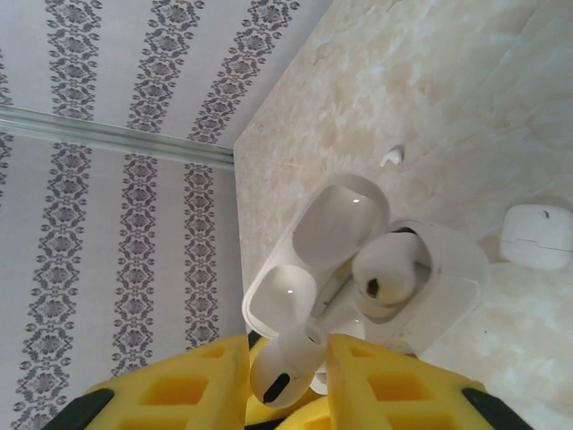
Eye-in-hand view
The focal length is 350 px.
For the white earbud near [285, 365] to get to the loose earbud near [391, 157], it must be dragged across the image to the right.
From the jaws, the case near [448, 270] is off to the right as seen in the photo.
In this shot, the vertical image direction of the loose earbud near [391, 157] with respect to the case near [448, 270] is up.
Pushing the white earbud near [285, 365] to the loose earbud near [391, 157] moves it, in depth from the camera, farther
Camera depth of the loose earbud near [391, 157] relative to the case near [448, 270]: farther.
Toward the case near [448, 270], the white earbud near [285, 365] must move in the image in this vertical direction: up.
